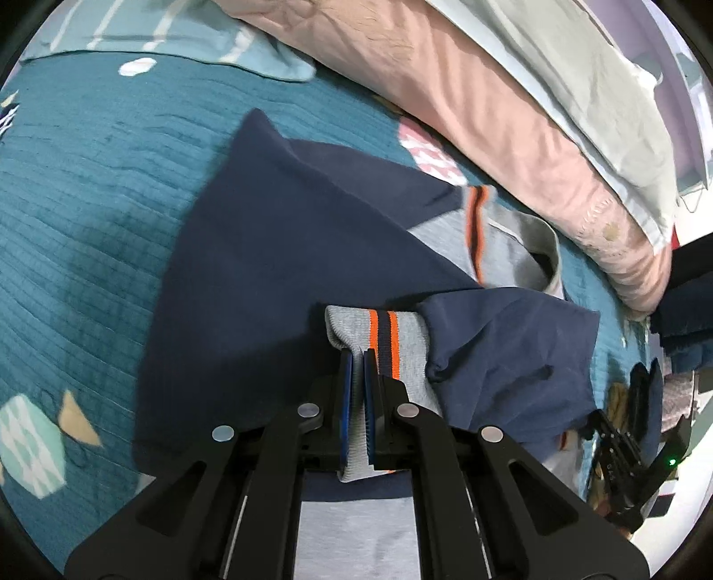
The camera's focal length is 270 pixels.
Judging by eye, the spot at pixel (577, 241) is 0.31m from the camera.
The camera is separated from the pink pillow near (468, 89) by 0.18m.
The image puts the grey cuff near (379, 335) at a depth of 0.13m.
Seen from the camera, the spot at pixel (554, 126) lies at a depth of 0.20m.
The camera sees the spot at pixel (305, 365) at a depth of 0.12m.
